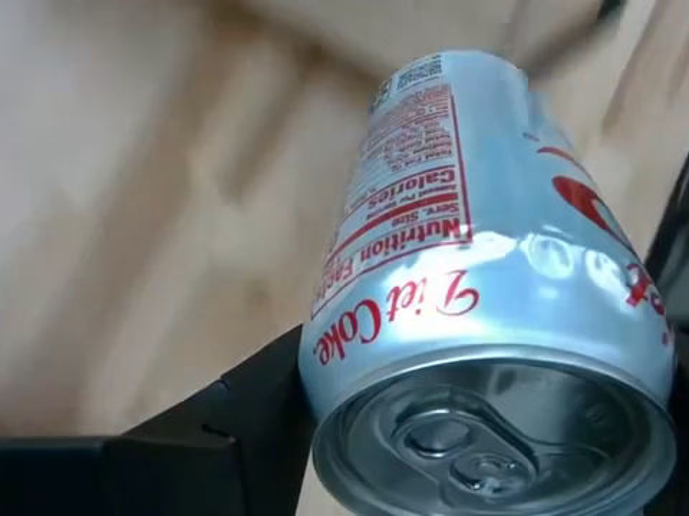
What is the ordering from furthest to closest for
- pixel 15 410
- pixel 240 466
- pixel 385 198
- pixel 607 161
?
pixel 607 161
pixel 15 410
pixel 385 198
pixel 240 466

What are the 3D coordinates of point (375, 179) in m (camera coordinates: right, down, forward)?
(0.007, -0.016, 0.095)

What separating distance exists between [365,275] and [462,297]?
17 millimetres

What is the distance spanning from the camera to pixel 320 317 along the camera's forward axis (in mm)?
81

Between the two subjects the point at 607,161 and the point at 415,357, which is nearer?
the point at 415,357

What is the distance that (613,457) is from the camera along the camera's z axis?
0.07 m

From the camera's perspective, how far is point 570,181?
0.09 meters

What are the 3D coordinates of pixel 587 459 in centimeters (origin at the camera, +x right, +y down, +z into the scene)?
(4.1, 3.4, 7.4)

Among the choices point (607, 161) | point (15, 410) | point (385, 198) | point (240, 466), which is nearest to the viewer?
point (240, 466)

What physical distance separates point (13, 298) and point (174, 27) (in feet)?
0.67

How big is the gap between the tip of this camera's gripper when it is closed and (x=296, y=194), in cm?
24.7

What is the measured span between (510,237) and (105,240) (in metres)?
0.30

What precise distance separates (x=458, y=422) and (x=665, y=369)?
3.3 cm

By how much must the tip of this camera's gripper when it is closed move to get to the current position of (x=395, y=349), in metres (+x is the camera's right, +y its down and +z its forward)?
(-0.014, -0.007, -0.041)

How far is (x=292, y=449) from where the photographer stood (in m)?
0.08

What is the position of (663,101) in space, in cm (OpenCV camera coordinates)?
(29.3, -14.5, 39.6)

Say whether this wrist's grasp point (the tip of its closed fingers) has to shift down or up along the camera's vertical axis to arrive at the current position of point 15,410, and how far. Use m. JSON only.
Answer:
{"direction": "down", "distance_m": 0.074}

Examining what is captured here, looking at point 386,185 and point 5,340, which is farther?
point 5,340

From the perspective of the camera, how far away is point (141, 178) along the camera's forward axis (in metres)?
0.32

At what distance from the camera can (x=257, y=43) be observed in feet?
1.10

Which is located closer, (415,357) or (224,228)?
(415,357)

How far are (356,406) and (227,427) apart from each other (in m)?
0.02

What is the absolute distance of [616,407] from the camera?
0.07 metres

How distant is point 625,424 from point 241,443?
58 mm

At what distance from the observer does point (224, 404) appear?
0.07 meters

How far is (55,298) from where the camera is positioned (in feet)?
1.02

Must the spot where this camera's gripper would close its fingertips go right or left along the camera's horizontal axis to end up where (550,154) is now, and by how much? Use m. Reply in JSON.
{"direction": "right", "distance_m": 0.021}
